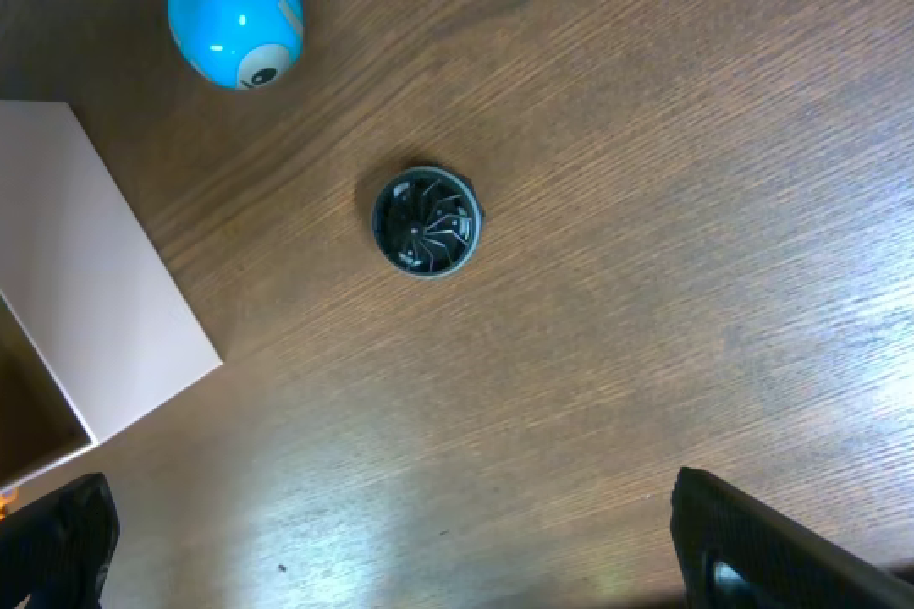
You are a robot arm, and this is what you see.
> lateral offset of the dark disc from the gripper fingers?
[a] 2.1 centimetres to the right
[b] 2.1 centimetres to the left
[a]
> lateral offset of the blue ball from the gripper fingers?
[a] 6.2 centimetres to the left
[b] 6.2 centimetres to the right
[a]
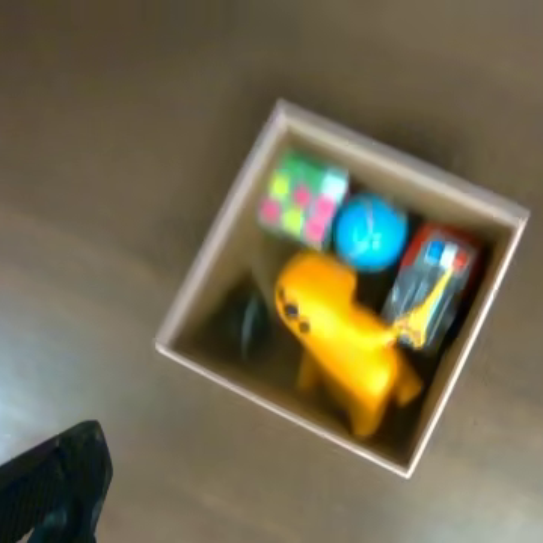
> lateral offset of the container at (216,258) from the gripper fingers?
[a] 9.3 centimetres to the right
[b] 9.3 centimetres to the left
[b]
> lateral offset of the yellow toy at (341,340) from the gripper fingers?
0.3 centimetres to the left
